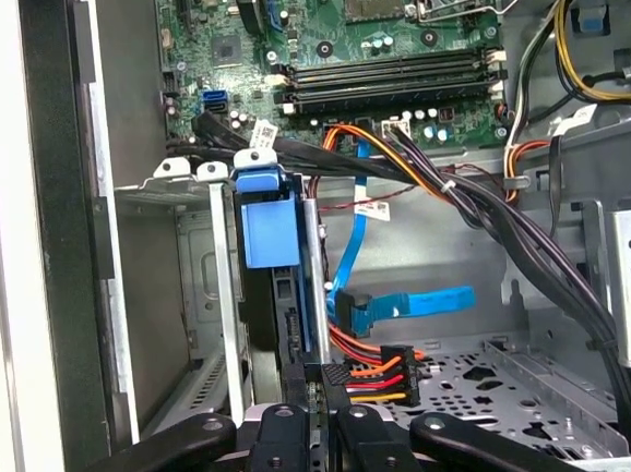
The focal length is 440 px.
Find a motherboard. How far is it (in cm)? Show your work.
Position in the image: (304, 41)
Endpoints: (161, 50), (502, 50)
Span in pixels = 502 − 161 = 341 px
Actual span ≈ 24.1 cm
Distance from the camera = focal length × actual span ÷ span in pixels = 440 × 24.1 ÷ 341 = 31.1 cm
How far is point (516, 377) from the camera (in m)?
0.260
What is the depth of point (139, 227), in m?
0.250
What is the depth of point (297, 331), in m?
0.179
